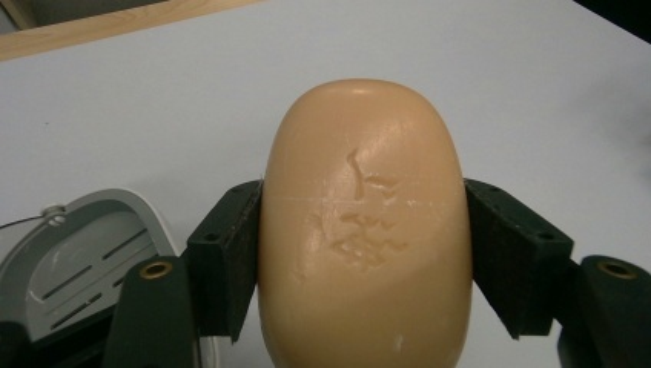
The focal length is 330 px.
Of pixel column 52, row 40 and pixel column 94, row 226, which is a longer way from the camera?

pixel column 52, row 40

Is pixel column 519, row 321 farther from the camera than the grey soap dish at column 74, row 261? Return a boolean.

false

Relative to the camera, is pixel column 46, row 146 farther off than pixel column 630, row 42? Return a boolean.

false

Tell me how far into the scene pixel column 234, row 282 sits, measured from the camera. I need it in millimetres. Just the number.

70

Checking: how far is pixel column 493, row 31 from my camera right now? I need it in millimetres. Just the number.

381

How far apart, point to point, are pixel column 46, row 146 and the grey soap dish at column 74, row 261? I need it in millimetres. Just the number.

125

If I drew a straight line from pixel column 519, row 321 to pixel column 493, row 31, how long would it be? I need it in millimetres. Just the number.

403

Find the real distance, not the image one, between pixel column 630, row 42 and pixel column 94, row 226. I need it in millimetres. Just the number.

565

